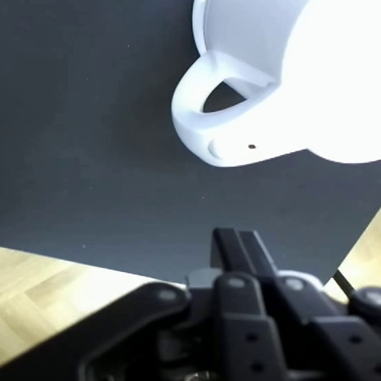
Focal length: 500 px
Find the real distance, not the image one, between the handle @ <189, 106> and pixel <316, 179>. Tell me briefly.

23.3 cm

how far apart pixel <197, 235> and pixel <13, 344>
Tell me briefly.

roughly 120.6 cm

Calculate the distance from pixel <302, 36> to pixel <24, 172>. Tell me briefly.

Best guess: 28.9 cm.

If you stretched a string from pixel <214, 312> straight to pixel <340, 15>, how long would it be? Tell me briefly.

Looks like 21.5 cm.

Which one is more distant from the lens: the handle @ <189, 106> or pixel <340, 15>? Tell me briefly.

Probably the handle @ <189, 106>.

camera to pixel <24, 172> distance pls
Tell me briefly.

Around 45.9 cm.

Report the depth value at pixel <13, 344>. Answer in a sentence.

The depth is 152.0 cm.

